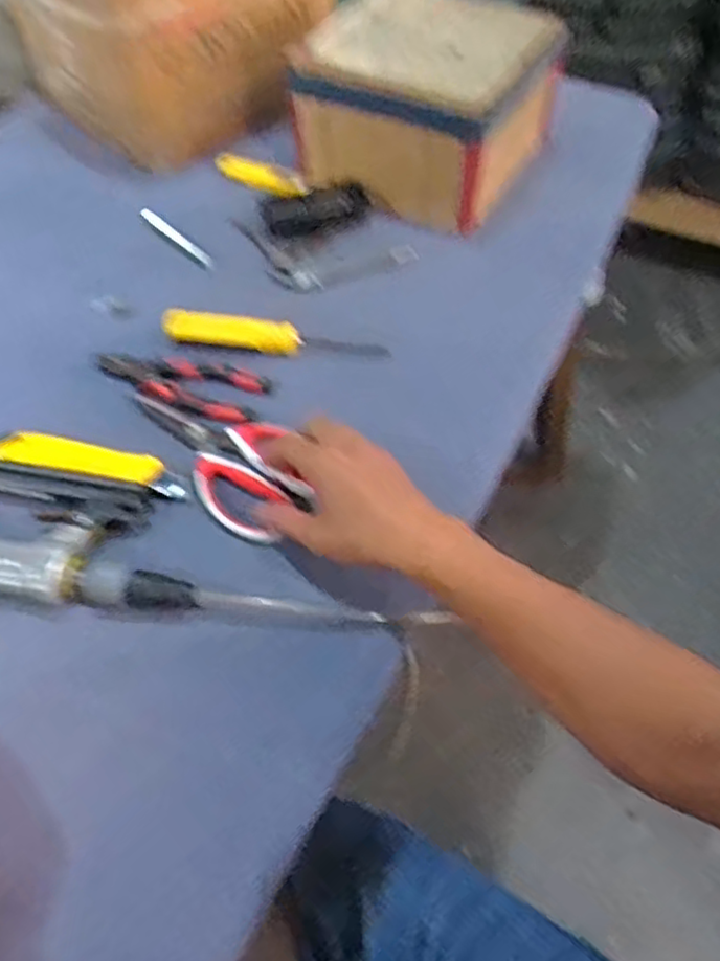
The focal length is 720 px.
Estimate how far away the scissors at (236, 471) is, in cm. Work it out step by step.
Edges: (133, 394), (312, 508)
Real size across the view ≈ 16.7 cm
Apparent size = √((312 - 133)² + (508 - 394)²) = 212 px
Depth = focal length · real size / apparent size = 720 · 16.7 / 212 = 56.7 cm
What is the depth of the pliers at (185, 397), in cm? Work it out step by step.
Edges: (96, 358), (243, 423)
Real size across the view ≈ 13.6 cm
Apparent size = √((243 - 96)² + (423 - 358)²) = 161 px
Depth = focal length · real size / apparent size = 720 · 13.6 / 161 = 60.8 cm
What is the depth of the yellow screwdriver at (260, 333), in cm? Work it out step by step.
Edges: (160, 323), (389, 352)
Real size across the view ≈ 20.4 cm
Apparent size = √((389 - 160)² + (352 - 323)²) = 231 px
Depth = focal length · real size / apparent size = 720 · 20.4 / 231 = 63.6 cm
